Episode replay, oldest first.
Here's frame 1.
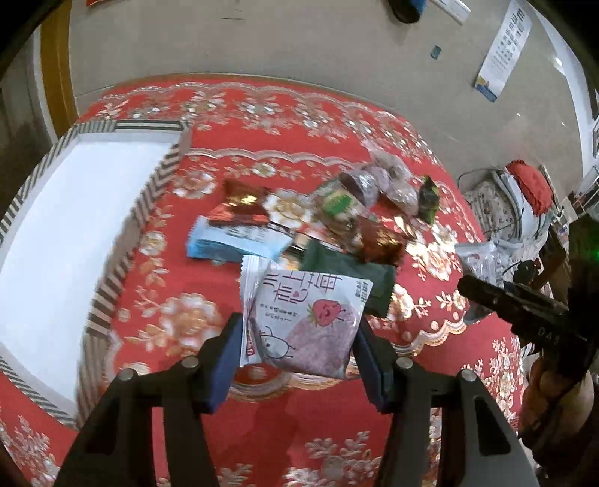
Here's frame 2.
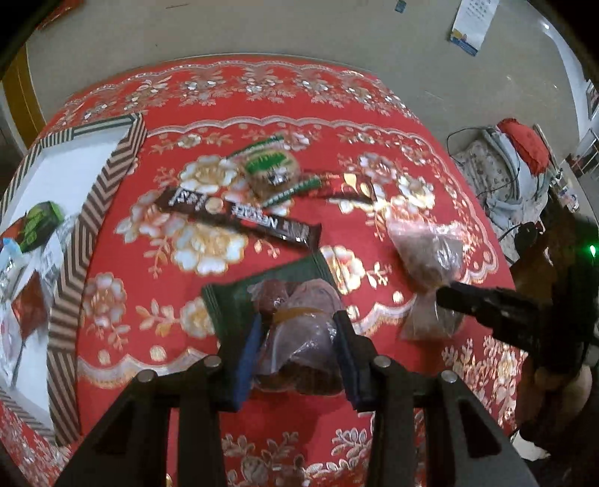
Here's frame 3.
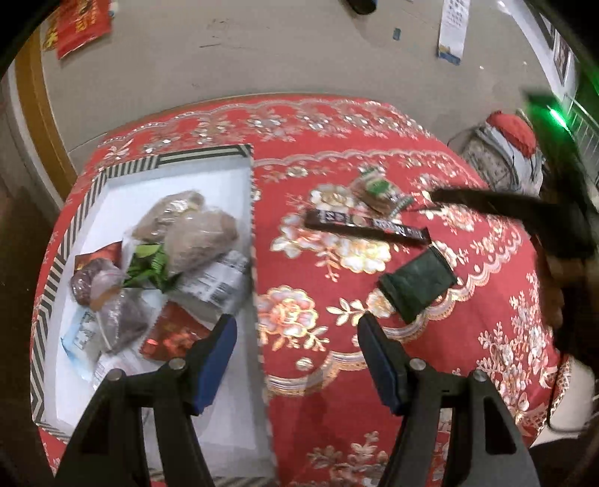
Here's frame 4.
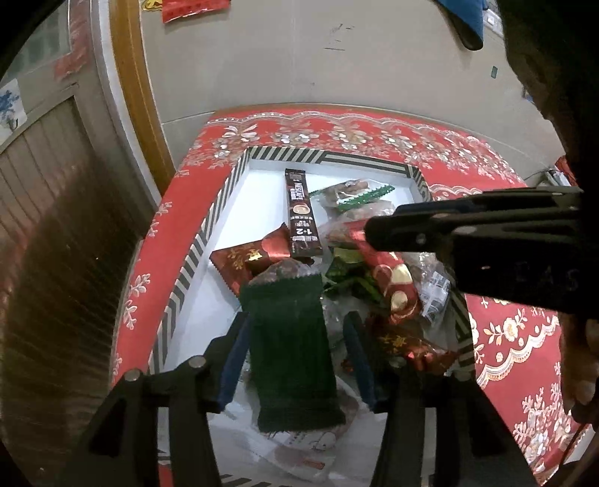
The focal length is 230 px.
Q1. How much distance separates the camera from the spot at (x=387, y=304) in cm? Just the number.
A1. 14.7

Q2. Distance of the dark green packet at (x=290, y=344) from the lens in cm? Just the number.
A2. 11.9

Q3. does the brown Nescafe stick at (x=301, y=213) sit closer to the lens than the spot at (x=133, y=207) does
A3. yes

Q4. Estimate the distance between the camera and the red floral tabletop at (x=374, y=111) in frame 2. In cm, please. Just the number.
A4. 33.9

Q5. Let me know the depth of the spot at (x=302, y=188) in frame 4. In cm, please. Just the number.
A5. 24.7

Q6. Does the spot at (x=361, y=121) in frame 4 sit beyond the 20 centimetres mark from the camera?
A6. yes

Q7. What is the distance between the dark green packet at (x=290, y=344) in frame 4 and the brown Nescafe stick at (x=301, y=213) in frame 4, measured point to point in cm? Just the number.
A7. 12.8

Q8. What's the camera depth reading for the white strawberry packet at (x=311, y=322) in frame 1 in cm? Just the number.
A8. 11.3

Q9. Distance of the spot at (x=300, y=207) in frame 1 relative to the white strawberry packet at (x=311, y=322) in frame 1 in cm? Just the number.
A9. 17.1

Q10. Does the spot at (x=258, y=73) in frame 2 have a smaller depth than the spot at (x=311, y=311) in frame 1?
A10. no

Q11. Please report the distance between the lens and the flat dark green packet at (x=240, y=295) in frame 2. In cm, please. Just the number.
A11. 15.3

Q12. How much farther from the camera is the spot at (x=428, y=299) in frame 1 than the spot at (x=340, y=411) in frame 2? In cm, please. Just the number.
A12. 10.7

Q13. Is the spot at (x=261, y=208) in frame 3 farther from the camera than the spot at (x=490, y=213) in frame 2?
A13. no

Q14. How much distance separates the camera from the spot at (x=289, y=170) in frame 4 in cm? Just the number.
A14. 27.4

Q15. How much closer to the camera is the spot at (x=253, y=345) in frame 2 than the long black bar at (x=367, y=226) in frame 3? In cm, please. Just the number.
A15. 14.6

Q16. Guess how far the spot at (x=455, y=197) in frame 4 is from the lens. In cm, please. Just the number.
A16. 28.3

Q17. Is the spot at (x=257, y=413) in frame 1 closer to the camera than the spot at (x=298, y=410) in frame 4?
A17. no

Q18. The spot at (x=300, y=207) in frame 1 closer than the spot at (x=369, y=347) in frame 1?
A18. no

